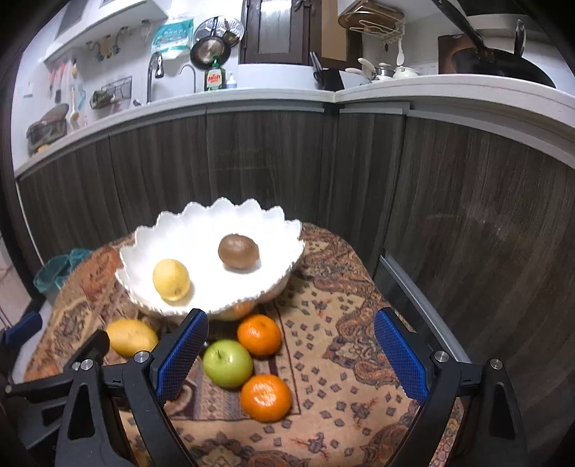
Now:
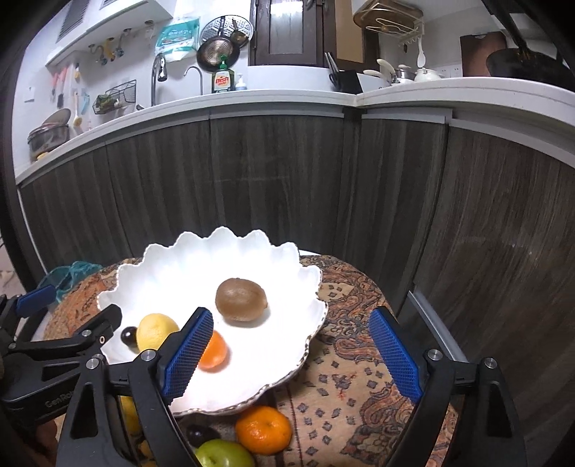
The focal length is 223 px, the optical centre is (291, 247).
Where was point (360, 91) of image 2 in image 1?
[341, 87]
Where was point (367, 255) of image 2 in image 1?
[345, 232]
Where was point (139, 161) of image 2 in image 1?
[140, 151]
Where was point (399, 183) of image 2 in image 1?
[368, 165]
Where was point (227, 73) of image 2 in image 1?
[219, 71]
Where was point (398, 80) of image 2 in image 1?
[377, 77]
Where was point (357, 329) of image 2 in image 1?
[331, 271]
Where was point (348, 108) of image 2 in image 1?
[328, 104]
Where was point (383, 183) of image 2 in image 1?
[356, 167]
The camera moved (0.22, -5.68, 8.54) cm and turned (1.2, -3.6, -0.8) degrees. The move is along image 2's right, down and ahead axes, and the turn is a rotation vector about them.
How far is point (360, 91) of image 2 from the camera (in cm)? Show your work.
Match in image 1: (341, 87)
Lens distortion: too large to triangulate
Estimated depth ≈ 88.0 cm
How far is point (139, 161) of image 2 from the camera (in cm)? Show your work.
Match in image 1: (140, 151)
Lens distortion: too large to triangulate
Estimated depth ≈ 55.5 cm
